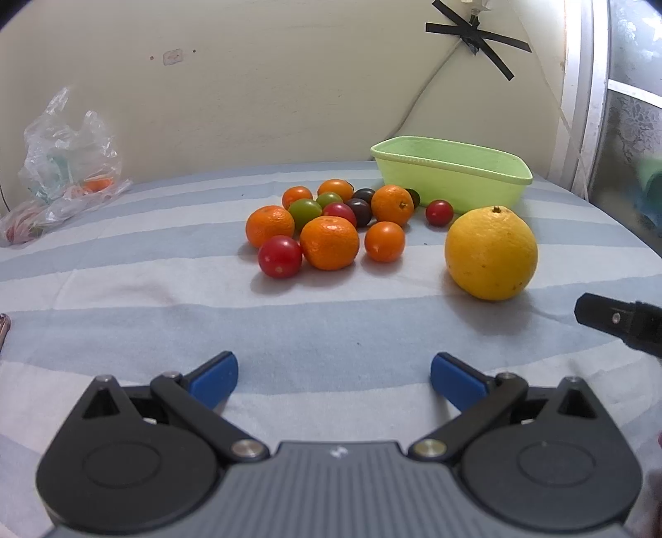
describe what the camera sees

A gripper with blue pads faces a table with a striped cloth, holding a cluster of small fruits, a big yellow-orange citrus fruit, a light green basin and a clear plastic bag.

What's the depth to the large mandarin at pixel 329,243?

20.4 centimetres

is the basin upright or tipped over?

It's sitting upright on the table.

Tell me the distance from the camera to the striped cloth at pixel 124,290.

20.0 centimetres

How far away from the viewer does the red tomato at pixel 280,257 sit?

19.8 centimetres

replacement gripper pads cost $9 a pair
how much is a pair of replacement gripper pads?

A pair costs $9.

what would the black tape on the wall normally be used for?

It's normally used for sticking things in place or insulating wires.

